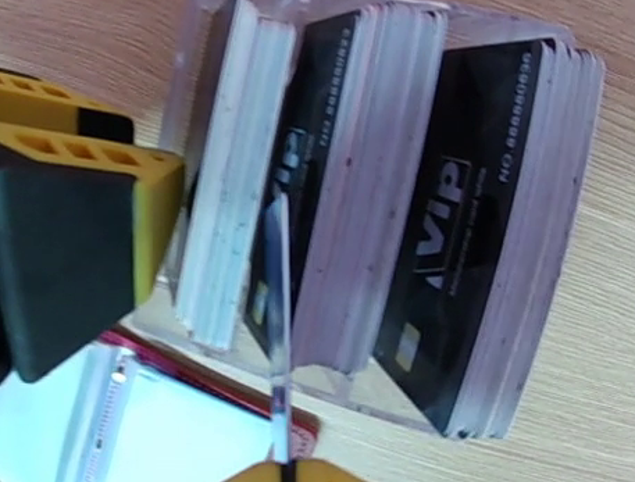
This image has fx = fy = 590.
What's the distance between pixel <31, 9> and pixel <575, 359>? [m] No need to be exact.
0.25 metres
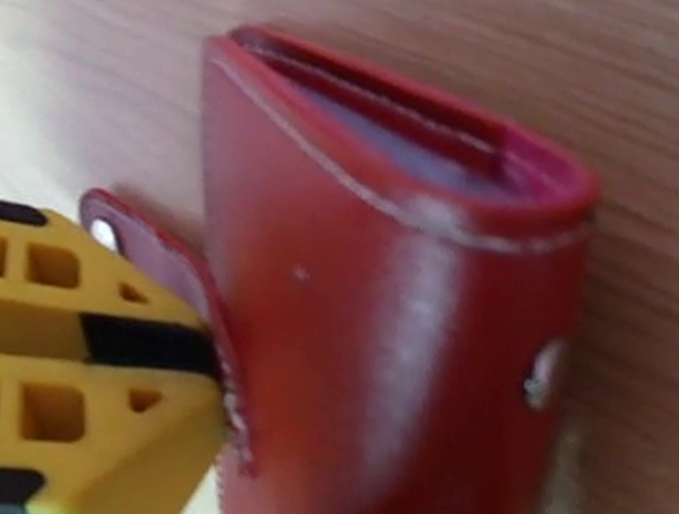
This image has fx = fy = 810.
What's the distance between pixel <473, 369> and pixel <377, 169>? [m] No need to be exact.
0.02 metres
